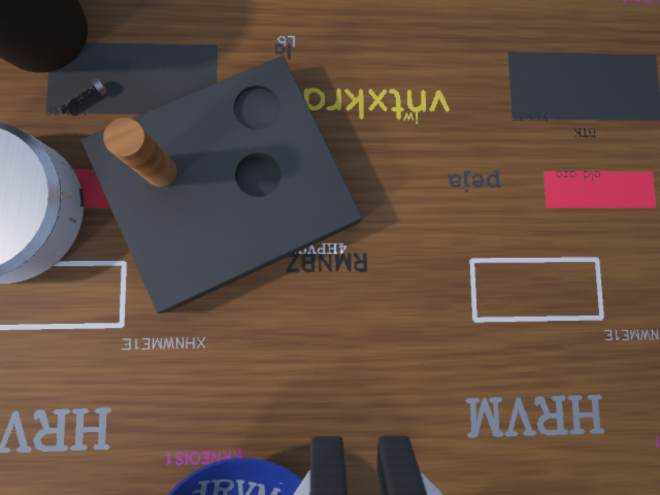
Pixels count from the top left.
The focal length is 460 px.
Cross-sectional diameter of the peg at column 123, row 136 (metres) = 0.017
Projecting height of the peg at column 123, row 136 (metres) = 0.054
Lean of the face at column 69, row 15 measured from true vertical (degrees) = 9
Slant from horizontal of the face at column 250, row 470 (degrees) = 50
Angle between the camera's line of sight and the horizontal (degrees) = 82
